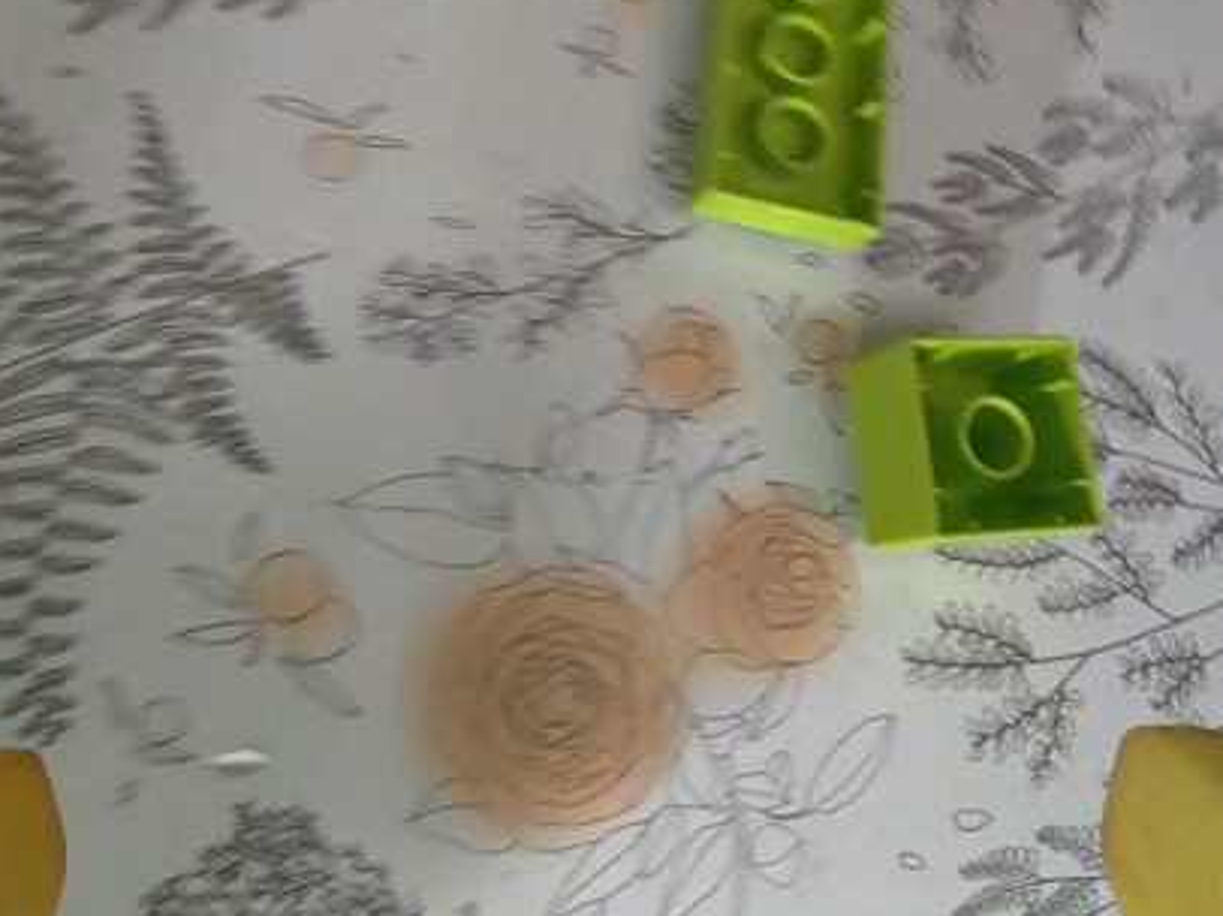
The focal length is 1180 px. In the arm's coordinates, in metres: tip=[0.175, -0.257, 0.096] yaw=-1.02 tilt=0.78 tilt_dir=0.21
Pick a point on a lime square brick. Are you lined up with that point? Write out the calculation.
Lime square brick: pixel (971, 435)
Where the gripper would land if lowered straight down: (399, 757)
Gap right in the picture ≈ 0.090 m
Gap up in the picture ≈ 0.048 m
Picture right, in the arm's axes = (cos(yaw), sin(yaw)) = (cos(-1.02), sin(-1.02)) = (0.523, -0.852)
Picture up, in the arm's axes = (-sin(yaw), cos(yaw)) = (0.852, 0.523)
Move = gap right × picture right + gap up × picture up = 0.090 × (0.523, -0.852) + 0.048 × (0.852, 0.523) = (0.088, -0.052) m
Goal = tip + move = (0.175, -0.257) + (0.088, -0.052) = (0.263, -0.309) m
Length of the move = √(0.088² + (-0.052)²) = 0.102 m
Lined up (within 0.02 m)? 0.102 ≥ 0.02, so no
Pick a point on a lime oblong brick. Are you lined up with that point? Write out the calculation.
Lime oblong brick: pixel (796, 52)
Where the gripper would land if lowered straight down: (399, 757)
Gap right in the picture ≈ 0.064 m
Gap up in the picture ≈ 0.116 m
Picture right, in the arm's axes = (cos(yaw), sin(yaw)) = (cos(-1.02), sin(-1.02)) = (0.523, -0.852)
Picture up, in the arm's axes = (-sin(yaw), cos(yaw)) = (0.852, 0.523)
Move = gap right × picture right + gap up × picture up = 0.064 × (0.523, -0.852) + 0.116 × (0.852, 0.523) = (0.132, 0.006) m
Goal = tip + move = (0.175, -0.257) + (0.132, 0.006) = (0.307, -0.251) m
Length of the move = √(0.132² + 0.006²) = 0.132 m
Lined up (within 0.02 m)? 0.132 ≥ 0.02, so no
